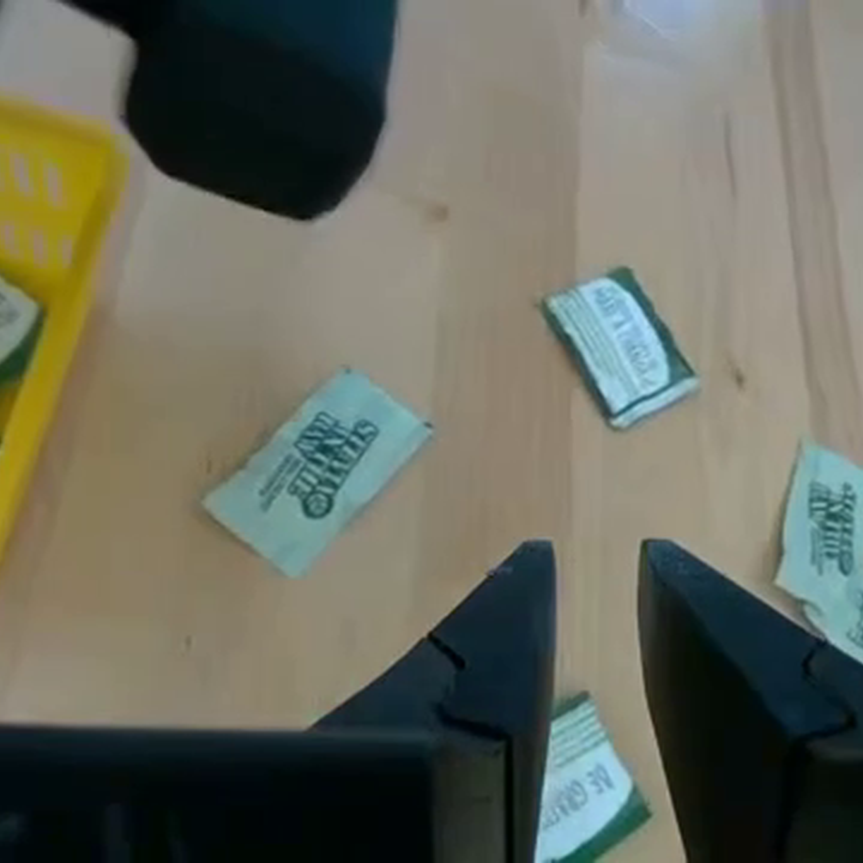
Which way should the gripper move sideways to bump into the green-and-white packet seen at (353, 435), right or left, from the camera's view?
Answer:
Left
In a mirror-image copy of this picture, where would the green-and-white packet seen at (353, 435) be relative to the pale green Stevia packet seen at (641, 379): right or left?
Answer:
Right
